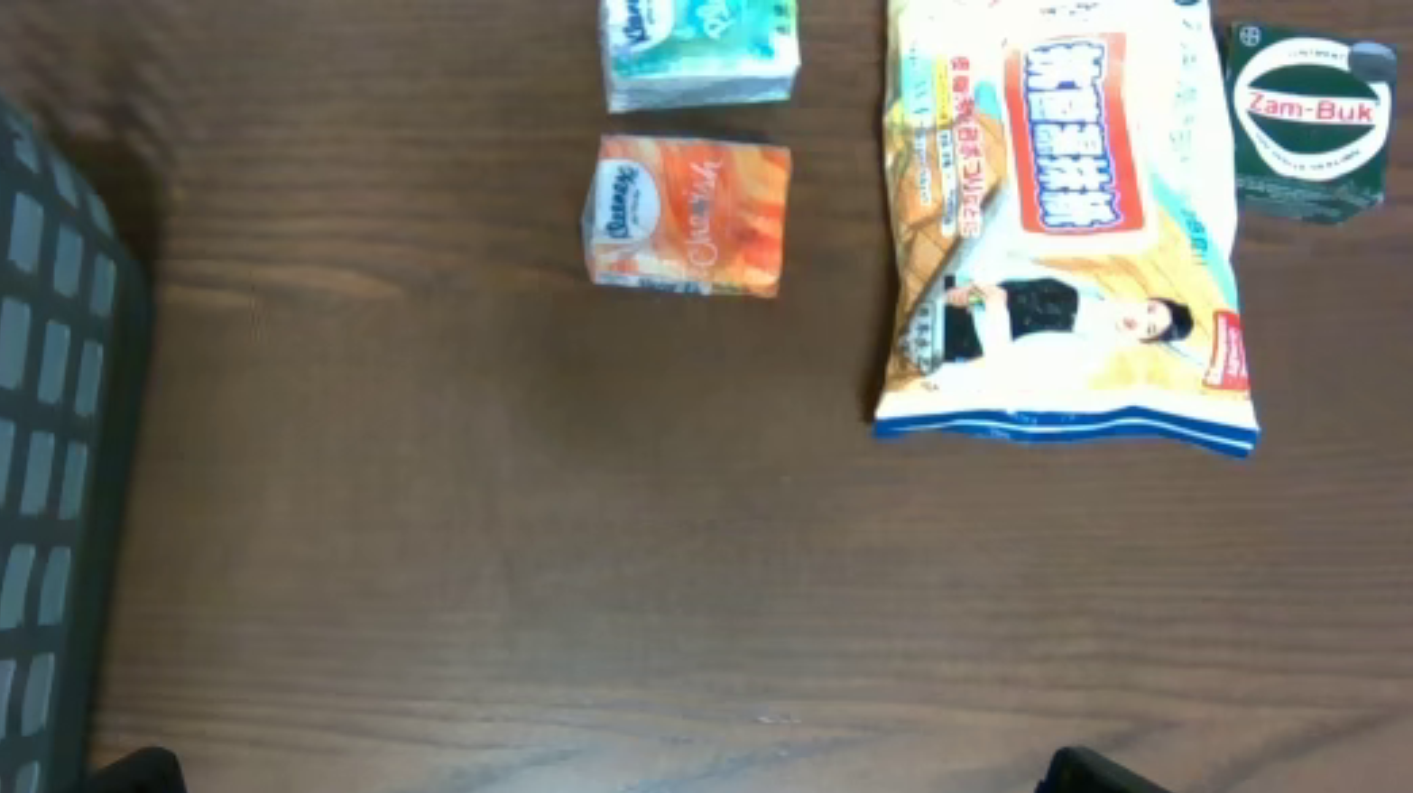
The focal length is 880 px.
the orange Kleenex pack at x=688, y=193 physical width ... 7.3 centimetres
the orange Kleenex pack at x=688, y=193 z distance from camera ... 32.5 centimetres
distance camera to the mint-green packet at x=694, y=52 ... 32.9 centimetres
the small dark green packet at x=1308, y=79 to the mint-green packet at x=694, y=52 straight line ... 22.7 centimetres
